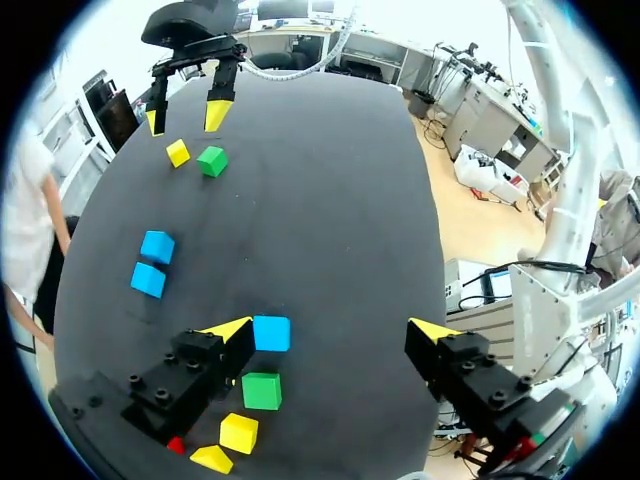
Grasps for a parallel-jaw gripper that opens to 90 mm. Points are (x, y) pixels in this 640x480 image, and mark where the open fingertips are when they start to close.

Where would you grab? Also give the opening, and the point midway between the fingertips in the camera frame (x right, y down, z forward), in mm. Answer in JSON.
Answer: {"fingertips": [[192, 181], [236, 152]], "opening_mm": 79, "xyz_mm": [-168, -114, 258]}

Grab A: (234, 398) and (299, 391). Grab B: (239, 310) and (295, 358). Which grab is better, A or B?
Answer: A

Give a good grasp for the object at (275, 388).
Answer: [[238, 385], [292, 389]]

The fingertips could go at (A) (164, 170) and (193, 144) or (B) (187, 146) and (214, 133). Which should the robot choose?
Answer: A

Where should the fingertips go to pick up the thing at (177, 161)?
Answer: [[167, 166], [192, 149]]

